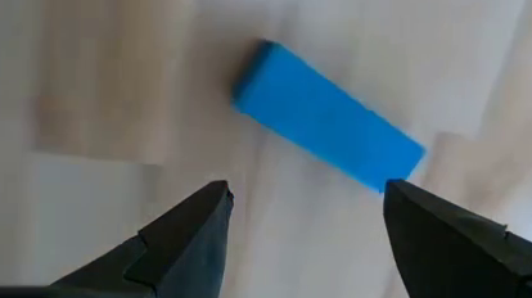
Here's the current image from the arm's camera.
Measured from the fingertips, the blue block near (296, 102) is 1.8 in away.
